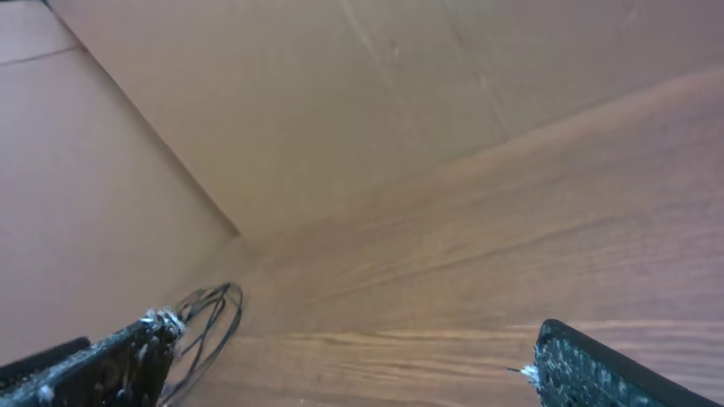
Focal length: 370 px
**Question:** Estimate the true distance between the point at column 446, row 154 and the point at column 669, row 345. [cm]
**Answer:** 46.7 cm

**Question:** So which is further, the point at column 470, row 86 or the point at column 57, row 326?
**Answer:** the point at column 57, row 326

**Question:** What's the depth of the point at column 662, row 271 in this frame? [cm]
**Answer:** 26.6 cm

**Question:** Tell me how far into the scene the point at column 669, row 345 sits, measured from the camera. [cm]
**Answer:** 22.6 cm

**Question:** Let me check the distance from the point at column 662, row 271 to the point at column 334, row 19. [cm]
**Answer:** 55.4 cm

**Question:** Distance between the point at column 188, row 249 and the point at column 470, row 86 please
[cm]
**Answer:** 86.8 cm

